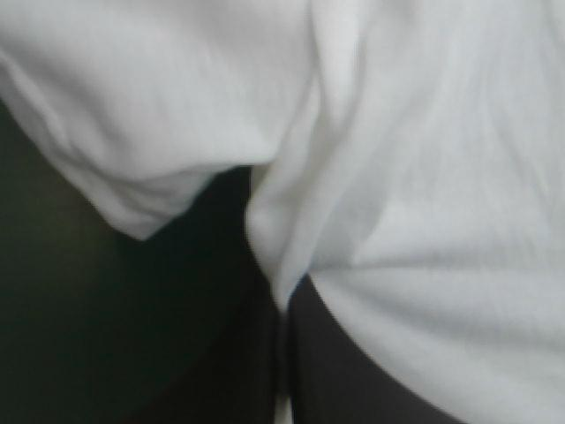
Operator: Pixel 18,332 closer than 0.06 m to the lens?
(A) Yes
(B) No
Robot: (B) No
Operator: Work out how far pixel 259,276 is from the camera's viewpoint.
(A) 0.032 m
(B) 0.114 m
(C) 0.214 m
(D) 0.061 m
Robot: (B) 0.114 m
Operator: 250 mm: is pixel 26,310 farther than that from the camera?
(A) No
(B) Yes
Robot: (A) No
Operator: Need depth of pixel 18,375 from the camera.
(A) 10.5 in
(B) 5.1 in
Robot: (B) 5.1 in
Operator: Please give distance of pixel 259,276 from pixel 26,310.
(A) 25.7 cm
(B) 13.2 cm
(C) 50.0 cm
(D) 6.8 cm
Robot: (D) 6.8 cm
